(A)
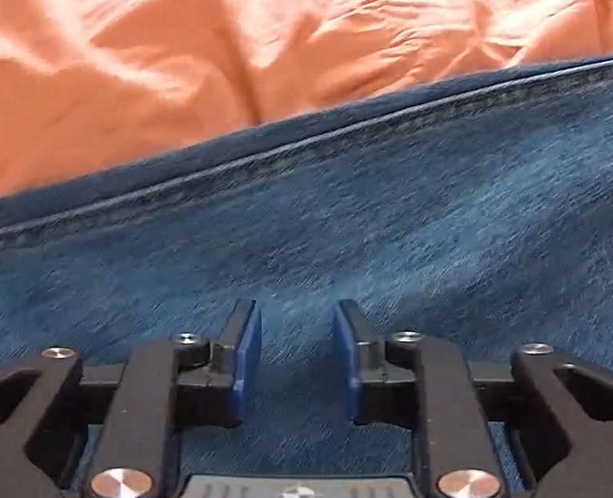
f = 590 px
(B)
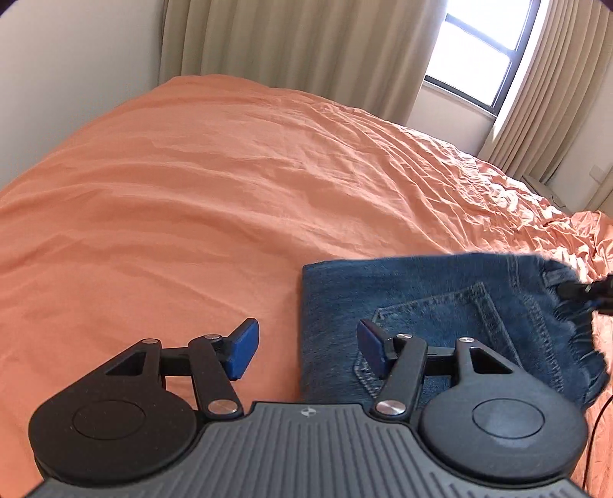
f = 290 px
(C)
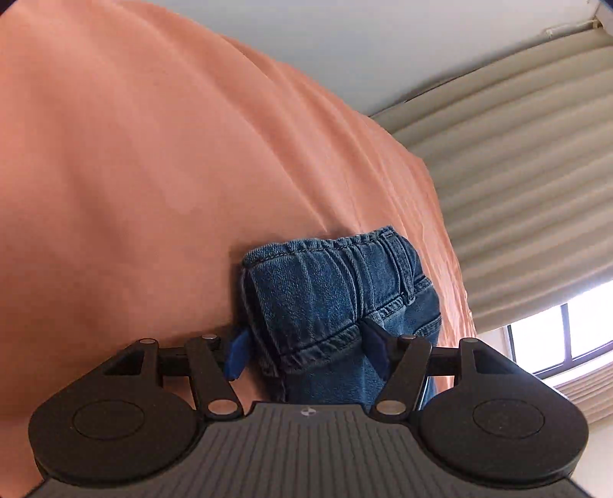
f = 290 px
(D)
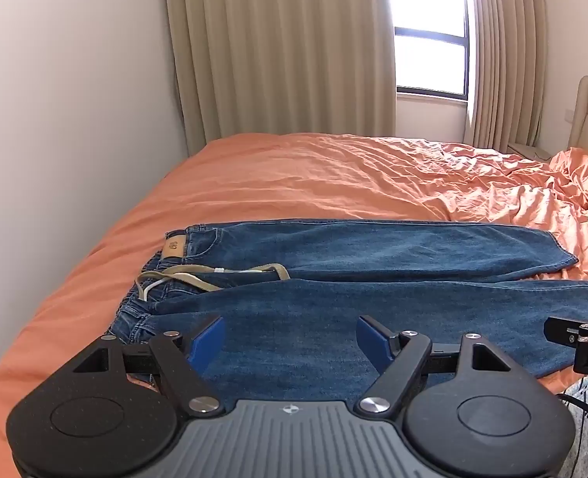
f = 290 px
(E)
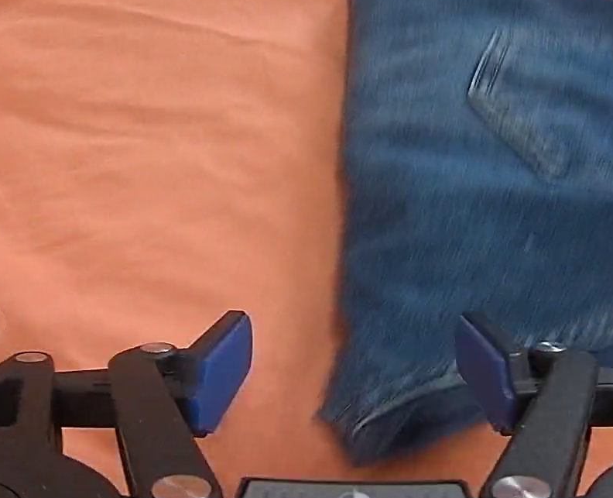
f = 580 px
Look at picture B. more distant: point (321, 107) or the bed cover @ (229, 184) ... Point (321, 107)
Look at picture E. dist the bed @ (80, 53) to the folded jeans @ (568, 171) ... 10.2 inches
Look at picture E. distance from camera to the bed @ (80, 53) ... 11.7 inches
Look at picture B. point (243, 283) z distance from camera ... 10.8 inches
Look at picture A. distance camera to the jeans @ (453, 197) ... 8.7 inches
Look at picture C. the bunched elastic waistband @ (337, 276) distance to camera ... 5.8 inches
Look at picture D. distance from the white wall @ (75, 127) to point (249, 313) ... 41.4 inches
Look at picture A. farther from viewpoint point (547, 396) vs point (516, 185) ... Point (516, 185)
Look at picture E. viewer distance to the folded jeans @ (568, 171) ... 9.0 inches
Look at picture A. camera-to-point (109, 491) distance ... 2.5 inches
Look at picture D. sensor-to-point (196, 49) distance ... 56.9 inches
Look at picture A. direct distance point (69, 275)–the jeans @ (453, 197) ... 5.7 inches
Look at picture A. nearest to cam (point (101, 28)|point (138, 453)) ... Point (138, 453)
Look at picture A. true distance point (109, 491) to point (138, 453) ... 0.3 inches
